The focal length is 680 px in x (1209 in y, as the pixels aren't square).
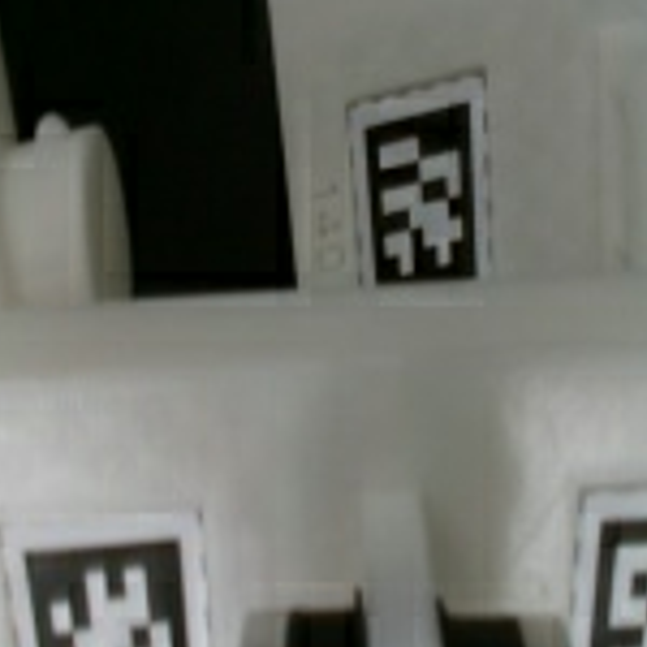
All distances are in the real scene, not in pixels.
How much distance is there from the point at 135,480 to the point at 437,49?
0.07 meters

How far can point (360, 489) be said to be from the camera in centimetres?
7.9

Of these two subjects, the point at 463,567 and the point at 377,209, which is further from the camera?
the point at 377,209

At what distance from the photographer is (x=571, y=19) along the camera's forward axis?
0.398 feet

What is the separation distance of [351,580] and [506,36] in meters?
0.07

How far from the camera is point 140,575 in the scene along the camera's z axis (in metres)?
0.08

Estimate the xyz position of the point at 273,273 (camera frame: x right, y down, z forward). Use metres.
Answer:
(-0.010, -0.006, 0.143)

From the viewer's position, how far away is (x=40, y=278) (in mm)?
102

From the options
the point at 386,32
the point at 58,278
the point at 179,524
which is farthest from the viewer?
the point at 386,32

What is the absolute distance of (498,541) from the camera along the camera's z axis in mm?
80

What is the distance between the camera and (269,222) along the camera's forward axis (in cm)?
14.0

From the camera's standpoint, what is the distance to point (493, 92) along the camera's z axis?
124 mm

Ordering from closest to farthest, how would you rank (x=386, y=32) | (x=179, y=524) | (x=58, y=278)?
(x=179, y=524), (x=58, y=278), (x=386, y=32)

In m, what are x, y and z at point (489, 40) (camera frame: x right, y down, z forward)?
(0.030, -0.029, 0.122)

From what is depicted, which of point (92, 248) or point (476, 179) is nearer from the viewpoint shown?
point (92, 248)

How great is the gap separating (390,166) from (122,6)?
5.4 centimetres

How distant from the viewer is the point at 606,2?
0.12 metres

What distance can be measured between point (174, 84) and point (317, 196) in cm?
3.2

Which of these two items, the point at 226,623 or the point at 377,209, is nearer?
the point at 226,623

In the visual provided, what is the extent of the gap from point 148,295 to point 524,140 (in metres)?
0.08

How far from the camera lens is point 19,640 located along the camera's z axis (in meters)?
0.08

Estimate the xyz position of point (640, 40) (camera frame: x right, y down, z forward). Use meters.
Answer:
(0.052, -0.026, 0.110)
